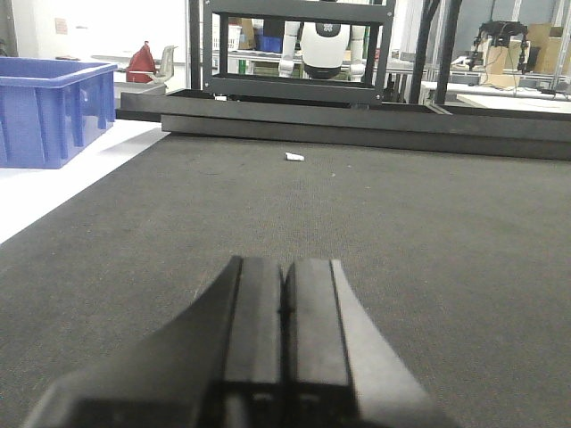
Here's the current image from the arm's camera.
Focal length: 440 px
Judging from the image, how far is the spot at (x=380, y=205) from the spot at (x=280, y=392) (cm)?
56.7 centimeters
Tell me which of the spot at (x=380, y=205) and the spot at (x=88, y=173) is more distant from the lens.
the spot at (x=88, y=173)
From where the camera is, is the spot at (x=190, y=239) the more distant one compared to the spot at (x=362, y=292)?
yes
